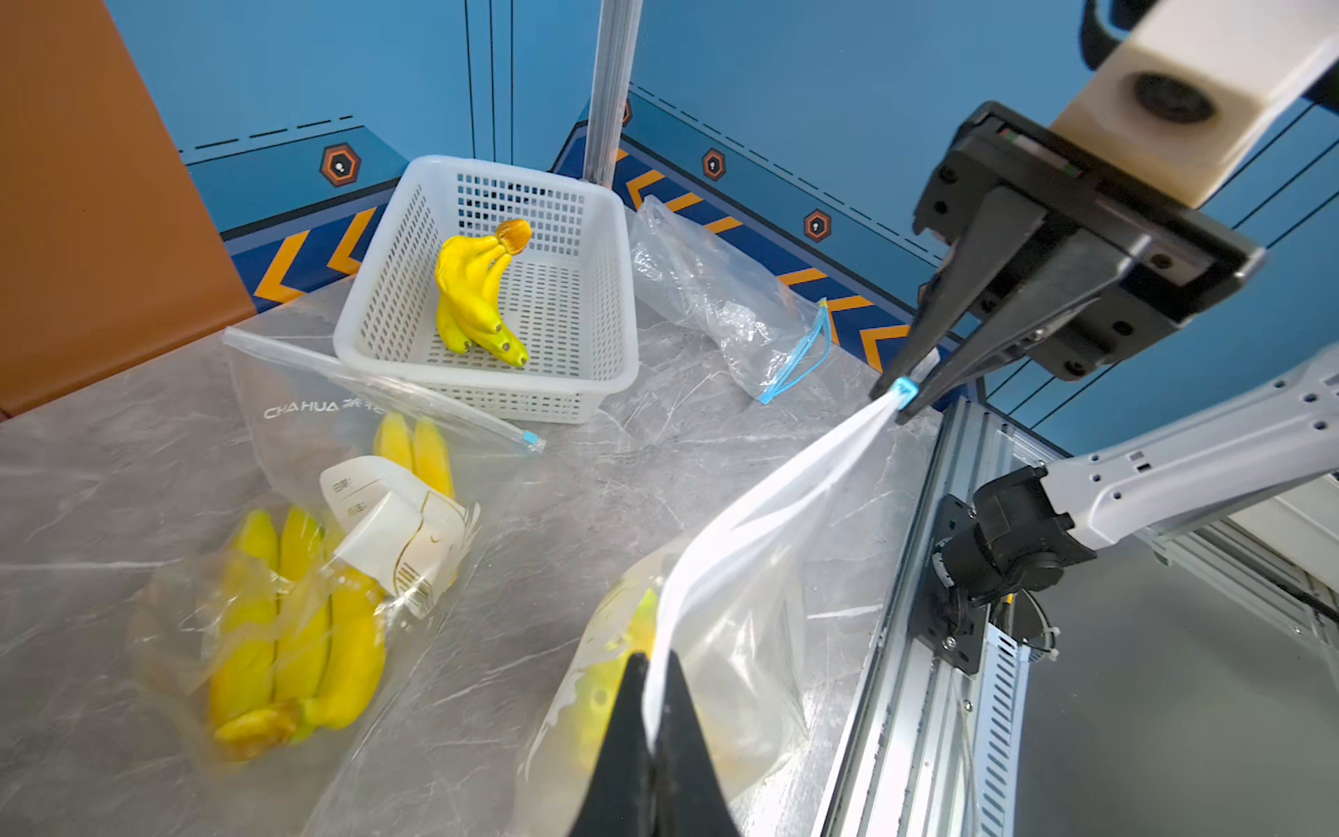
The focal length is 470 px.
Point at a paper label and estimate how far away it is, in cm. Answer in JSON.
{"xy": [411, 530], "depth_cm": 29.8}
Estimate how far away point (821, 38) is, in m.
0.611
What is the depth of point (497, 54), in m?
0.619
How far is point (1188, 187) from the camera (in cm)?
14.7
